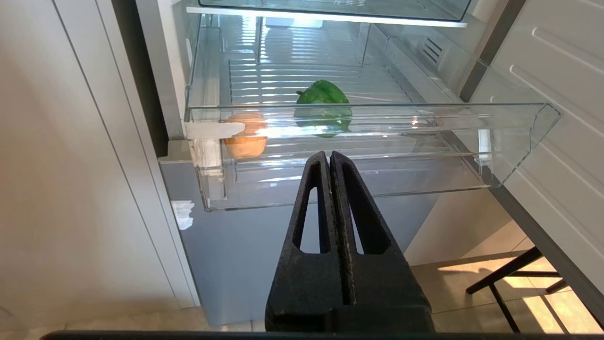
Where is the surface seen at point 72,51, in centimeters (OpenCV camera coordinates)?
(-34.9, -18.1, 45.3)

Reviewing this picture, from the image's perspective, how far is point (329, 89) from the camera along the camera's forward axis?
1.640 ft

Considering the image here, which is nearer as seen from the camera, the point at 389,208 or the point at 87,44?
the point at 87,44

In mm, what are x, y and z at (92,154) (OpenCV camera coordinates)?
(-409, -33, 583)

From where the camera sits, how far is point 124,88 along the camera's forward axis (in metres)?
0.518

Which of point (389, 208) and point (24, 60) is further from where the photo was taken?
point (389, 208)

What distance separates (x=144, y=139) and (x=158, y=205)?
201 mm

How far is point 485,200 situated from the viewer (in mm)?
977

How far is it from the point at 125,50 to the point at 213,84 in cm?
15.4

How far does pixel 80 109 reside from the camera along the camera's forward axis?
517mm

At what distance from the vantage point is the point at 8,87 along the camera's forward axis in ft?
1.513

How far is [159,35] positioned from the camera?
17.98 inches

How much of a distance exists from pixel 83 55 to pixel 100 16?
0.225ft

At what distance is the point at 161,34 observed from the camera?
1.497ft

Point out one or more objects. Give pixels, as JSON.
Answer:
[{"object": "clear fridge drawer", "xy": [519, 117]}, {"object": "dark green bell pepper", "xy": [323, 94]}, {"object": "tan potato", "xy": [245, 141]}]

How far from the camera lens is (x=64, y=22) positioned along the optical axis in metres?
0.425

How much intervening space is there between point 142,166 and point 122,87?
0.184 m
